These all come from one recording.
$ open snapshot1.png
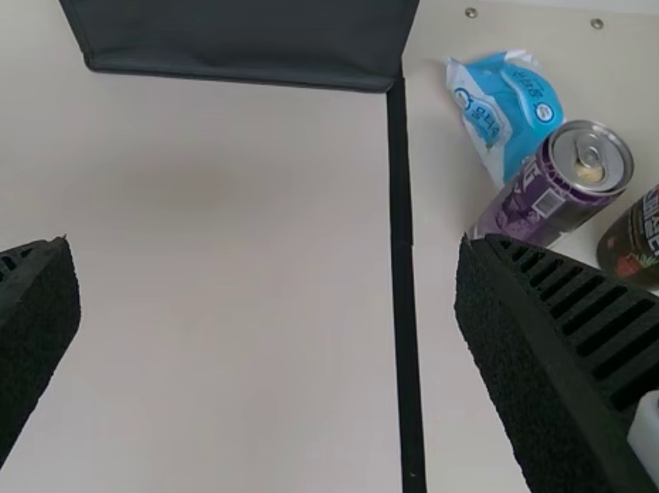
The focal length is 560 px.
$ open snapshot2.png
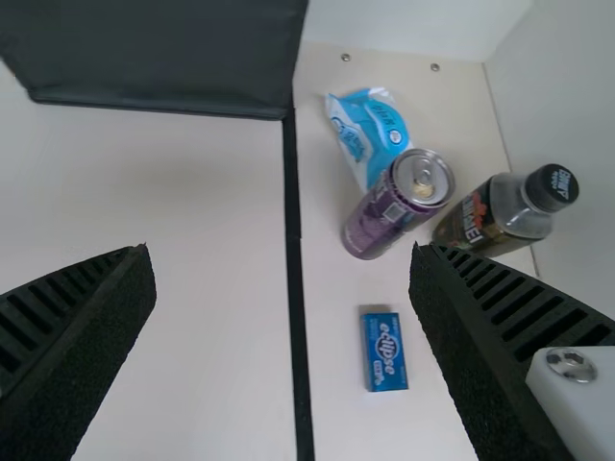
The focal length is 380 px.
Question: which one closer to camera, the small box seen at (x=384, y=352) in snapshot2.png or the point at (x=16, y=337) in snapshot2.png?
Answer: the point at (x=16, y=337) in snapshot2.png

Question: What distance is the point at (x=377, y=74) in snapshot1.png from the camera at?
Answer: 508 mm

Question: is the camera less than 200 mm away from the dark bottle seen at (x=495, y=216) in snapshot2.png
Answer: no

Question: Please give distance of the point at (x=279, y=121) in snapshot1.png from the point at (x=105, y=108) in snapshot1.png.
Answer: 158 mm

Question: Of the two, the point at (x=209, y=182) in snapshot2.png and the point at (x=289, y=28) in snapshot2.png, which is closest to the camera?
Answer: the point at (x=289, y=28) in snapshot2.png

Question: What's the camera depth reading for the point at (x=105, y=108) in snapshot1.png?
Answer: 488 mm

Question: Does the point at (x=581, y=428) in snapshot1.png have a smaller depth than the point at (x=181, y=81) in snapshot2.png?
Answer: yes

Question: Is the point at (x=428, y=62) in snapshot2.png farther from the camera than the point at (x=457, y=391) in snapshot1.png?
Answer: yes

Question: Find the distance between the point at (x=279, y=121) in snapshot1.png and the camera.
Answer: 503 mm

